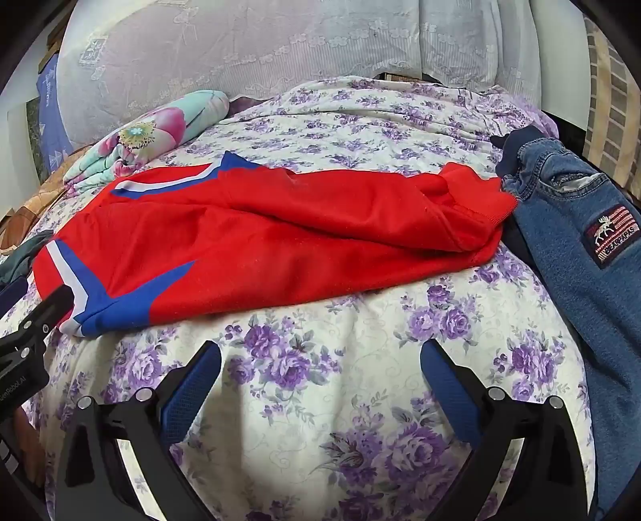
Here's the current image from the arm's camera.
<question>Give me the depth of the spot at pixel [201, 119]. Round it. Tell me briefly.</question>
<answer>Depth: 51 cm.</answer>
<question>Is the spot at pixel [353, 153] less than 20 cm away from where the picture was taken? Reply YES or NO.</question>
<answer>NO.</answer>
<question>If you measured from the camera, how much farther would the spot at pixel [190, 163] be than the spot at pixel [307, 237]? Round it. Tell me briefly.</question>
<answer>Approximately 21 cm.</answer>
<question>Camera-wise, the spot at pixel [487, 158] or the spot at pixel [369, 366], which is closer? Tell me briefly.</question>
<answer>The spot at pixel [369, 366], I think.</answer>
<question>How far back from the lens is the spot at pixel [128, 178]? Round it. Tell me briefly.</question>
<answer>30 cm or so.</answer>
